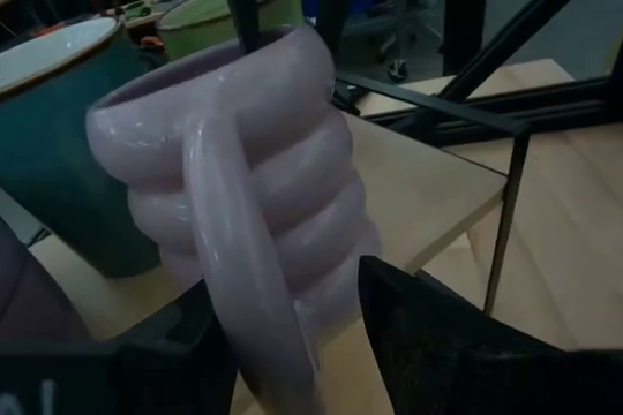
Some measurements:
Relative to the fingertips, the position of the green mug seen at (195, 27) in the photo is higher.
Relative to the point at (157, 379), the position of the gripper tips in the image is higher.
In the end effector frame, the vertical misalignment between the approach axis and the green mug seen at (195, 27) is 8.0 cm up.
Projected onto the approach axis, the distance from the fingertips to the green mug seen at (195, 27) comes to 12.2 cm.
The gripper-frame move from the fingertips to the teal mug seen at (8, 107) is 11.3 cm left, 4.4 cm up and 5.0 cm forward.
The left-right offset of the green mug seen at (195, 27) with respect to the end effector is 5.3 cm left.
